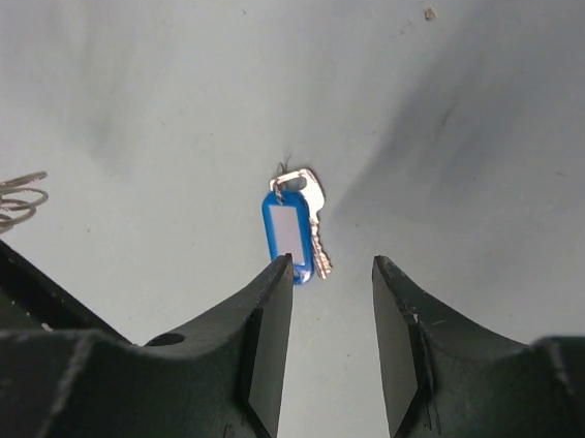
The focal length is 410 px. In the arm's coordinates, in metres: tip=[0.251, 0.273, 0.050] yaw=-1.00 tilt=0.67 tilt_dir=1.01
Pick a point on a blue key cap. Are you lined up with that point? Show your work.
Blue key cap: at (287, 218)
Where the gripper would land if lowered vertically: (358, 234)
Error right in the picture ~ -0.032 m
Error up in the picture ~ 0.005 m
Picture right, in the arm's axes = (cos(yaw), sin(yaw)) = (cos(-1.00), sin(-1.00)) = (0.540, -0.841)
Picture up, in the arm's axes = (-sin(yaw), cos(yaw)) = (0.841, 0.540)
Move = error right * picture right + error up * picture up = -0.032 * (0.540, -0.841) + 0.005 * (0.841, 0.540) = (-0.013, 0.030) m
Target = tip + move = (0.251, 0.273) + (-0.013, 0.030) = (0.238, 0.303) m
Distance to move = sqrt((-0.013)**2 + 0.030**2) = 0.033 m
Lined up (within 0.02 m)? 0.033 >= 0.02, so no
